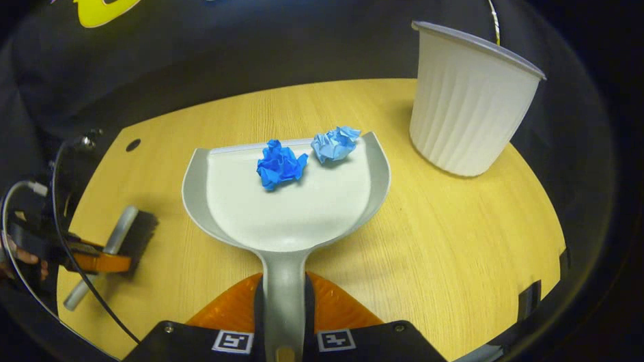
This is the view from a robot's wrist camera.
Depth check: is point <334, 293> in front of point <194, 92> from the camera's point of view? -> yes
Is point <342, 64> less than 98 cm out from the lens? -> yes
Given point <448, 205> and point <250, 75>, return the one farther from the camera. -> point <250, 75>
